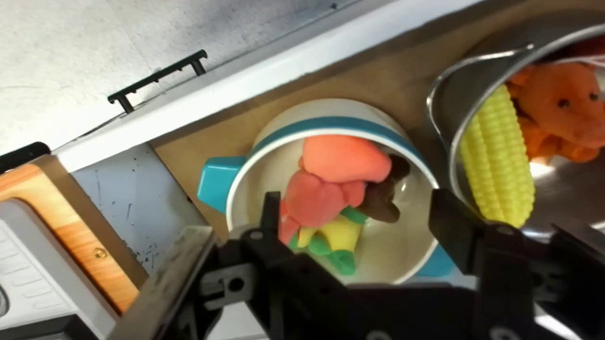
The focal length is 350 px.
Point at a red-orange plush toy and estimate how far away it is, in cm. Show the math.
Location: (553, 90)
Opposite edges: (546, 64), (575, 161)
Size in pixels = sqrt((575 - 546)^2 + (161 - 64)^2) = 101 px
Real size ≈ 5.6 cm
Depth = focal length * real size / size in pixels = 350 * 5.6 / 101 = 19.4 cm
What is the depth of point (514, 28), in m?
0.190
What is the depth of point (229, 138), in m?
0.253
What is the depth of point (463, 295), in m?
0.089
